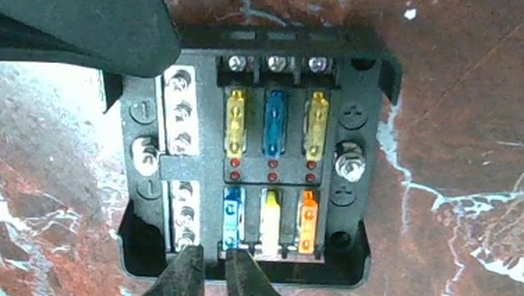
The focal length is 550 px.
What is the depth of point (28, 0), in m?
0.116
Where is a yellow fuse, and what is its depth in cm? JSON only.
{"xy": [318, 113], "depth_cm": 16.5}
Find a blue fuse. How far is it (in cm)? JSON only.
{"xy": [275, 108], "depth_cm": 16.5}
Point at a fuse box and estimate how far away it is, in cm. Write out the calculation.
Pixel: (250, 138)
Opposite edges: (126, 154), (374, 158)
Size in the image = √((374 - 126)² + (158 - 154)²) = 248 px
Physical size ≈ 8.2 cm
Distance from the camera = focal length × physical size / size in the image = 550 × 8.2 / 248 = 18.2 cm
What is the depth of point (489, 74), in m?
0.184
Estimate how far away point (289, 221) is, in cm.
18.9
